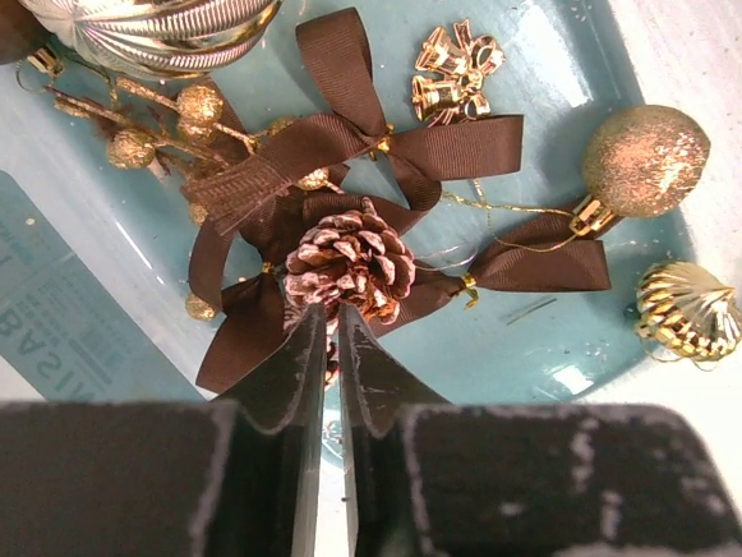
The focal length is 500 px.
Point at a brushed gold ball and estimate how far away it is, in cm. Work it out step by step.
Location: (198, 100)
Edge pixels: (176, 106), (222, 106)
Span in pixels = 222 - 176 = 46 px
Real span ≈ 1.4 cm
Distance from the camera = focal length * real span / span in pixels = 500 * 1.4 / 46 = 15.2 cm
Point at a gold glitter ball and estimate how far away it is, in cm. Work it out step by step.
Location: (646, 155)
Edge pixels: (602, 125), (687, 193)
Span in pixels = sqrt((687 - 602)^2 + (193 - 125)^2) = 109 px
Real span ≈ 3.5 cm
Distance from the camera = focal length * real span / span in pixels = 500 * 3.5 / 109 = 16.1 cm
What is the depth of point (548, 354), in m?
0.218
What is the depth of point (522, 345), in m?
0.216
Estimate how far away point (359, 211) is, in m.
0.182
